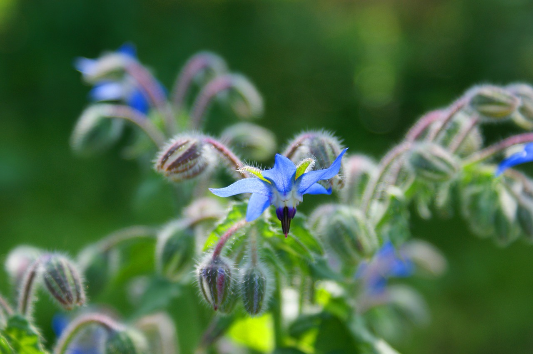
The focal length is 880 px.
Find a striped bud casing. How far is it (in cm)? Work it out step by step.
Position in the image: (344, 232)
Edges: (315, 209), (372, 253)
Size in pixels = sqrt((372 - 315)^2 + (253 - 209)^2) = 72 px
Real size ≈ 1.4 cm
Distance = focal length * real size / size in pixels = 880 * 1.4 / 72 = 17.1 cm
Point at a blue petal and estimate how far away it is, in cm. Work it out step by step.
Position in the image: (243, 188)
Edges: (209, 190), (269, 186)
Size in pixels = sqrt((269 - 209)^2 + (190 - 186)^2) = 60 px
Real size ≈ 1.0 cm
Distance = focal length * real size / size in pixels = 880 * 1.0 / 60 = 14.7 cm
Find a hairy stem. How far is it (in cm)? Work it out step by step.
Position in the image: (80, 326)
Edges: (53, 350), (110, 317)
Size in pixels = sqrt((110 - 53)^2 + (350 - 317)^2) = 66 px
Real size ≈ 1.2 cm
Distance = focal length * real size / size in pixels = 880 * 1.2 / 66 = 16.0 cm
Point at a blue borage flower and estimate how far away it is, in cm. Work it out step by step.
Position in the image: (280, 186)
Edges: (213, 193), (338, 172)
Size in pixels = sqrt((338 - 213)^2 + (193 - 172)^2) = 127 px
Real size ≈ 2.2 cm
Distance = focal length * real size / size in pixels = 880 * 2.2 / 127 = 15.2 cm
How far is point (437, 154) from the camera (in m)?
0.168
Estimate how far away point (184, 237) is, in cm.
17.3
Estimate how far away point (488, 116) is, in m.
0.181
